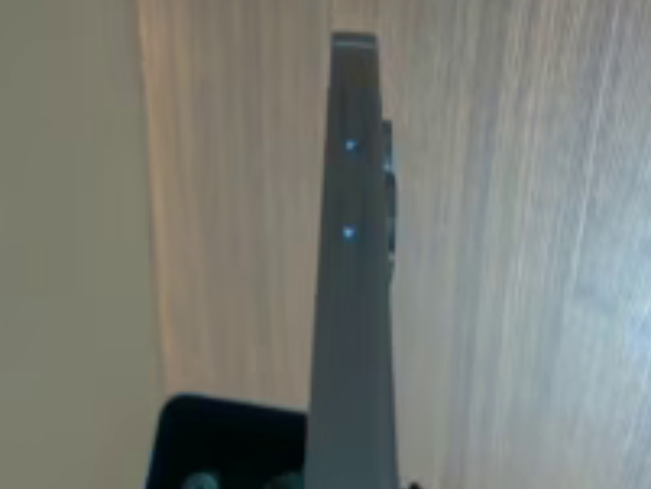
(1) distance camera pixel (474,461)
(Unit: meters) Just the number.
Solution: 0.538
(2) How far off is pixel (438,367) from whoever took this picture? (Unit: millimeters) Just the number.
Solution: 527
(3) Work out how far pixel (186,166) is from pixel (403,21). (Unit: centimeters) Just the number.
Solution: 20.5
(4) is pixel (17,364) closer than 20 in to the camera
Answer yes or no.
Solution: no
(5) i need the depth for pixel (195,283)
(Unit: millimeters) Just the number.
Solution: 656
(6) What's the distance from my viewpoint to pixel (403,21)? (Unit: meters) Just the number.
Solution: 0.446
